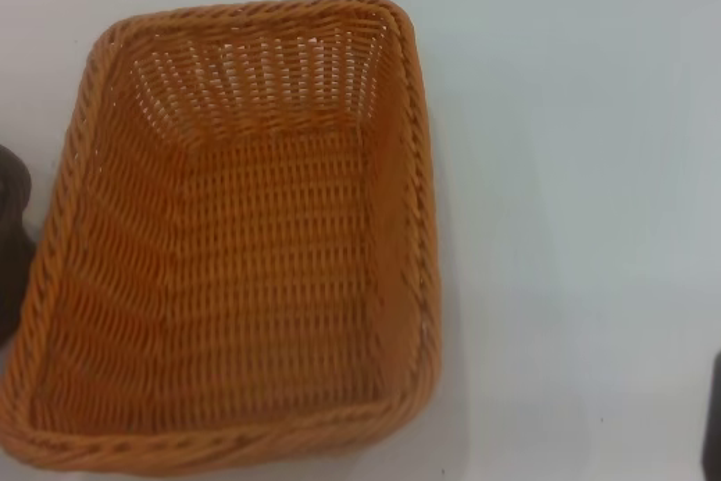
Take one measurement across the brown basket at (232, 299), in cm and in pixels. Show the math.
True span ≈ 20.1 cm
Edges: (38, 248), (434, 224)
Span in the image = √((434 - 38)² + (248 - 224)²) = 397 px
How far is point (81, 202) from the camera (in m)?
0.459
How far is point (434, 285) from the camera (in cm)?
42.2
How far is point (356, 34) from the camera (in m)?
0.556
